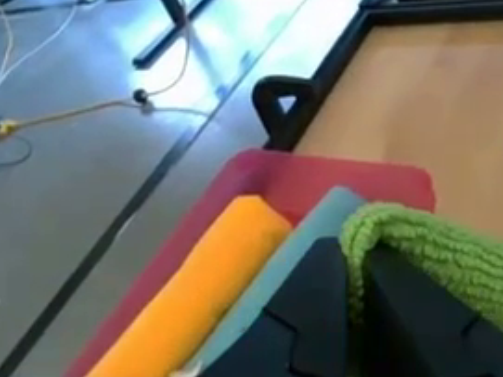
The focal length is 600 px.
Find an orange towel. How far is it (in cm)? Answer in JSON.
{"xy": [175, 322], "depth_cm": 42.4}
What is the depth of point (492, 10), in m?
0.670
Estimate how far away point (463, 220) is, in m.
0.485
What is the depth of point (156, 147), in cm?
236.7
